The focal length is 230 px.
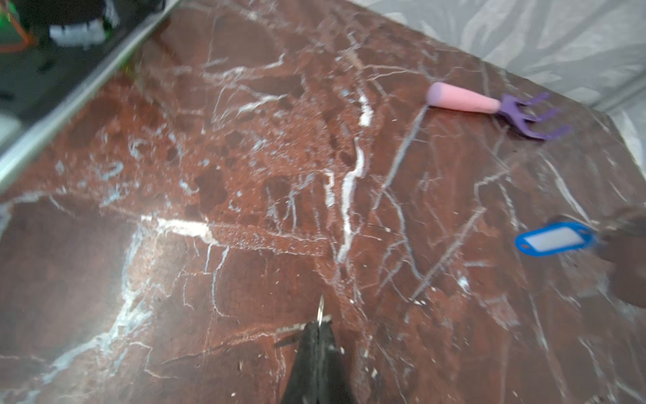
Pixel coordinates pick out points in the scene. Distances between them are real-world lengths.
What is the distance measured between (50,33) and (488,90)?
1.657 ft

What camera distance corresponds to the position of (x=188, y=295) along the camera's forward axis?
14.8 cm

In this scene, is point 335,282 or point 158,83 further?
point 158,83

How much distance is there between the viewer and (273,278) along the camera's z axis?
16.4 cm

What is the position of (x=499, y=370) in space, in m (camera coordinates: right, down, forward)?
(0.145, 0.122, 0.178)

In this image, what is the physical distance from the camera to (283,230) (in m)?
0.181

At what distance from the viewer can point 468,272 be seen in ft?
0.679

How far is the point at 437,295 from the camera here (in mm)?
190

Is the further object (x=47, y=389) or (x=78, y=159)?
(x=78, y=159)

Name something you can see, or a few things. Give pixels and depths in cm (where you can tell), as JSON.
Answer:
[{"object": "blue tag", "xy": [555, 241]}, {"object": "pink handle", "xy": [490, 105], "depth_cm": 30.1}]

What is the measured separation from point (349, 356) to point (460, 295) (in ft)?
0.366

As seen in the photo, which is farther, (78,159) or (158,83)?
(158,83)

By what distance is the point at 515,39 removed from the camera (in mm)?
409

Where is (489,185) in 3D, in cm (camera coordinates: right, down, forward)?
(20.1, -2.0, 26.1)

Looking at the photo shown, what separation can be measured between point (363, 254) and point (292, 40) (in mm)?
256

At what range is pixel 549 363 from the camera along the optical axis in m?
0.190

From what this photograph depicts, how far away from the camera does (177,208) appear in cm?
16.8

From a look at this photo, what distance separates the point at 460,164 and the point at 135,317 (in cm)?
32.4
